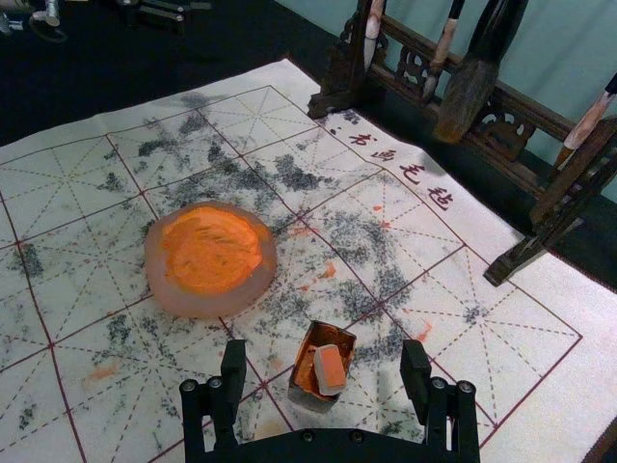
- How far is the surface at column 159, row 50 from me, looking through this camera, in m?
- 0.499m.
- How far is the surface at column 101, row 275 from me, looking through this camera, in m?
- 0.275m.
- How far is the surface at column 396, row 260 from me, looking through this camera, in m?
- 0.294m.
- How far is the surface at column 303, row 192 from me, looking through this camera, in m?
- 0.342m.
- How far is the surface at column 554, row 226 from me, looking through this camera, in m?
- 0.270m.
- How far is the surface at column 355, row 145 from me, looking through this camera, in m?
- 0.389m.
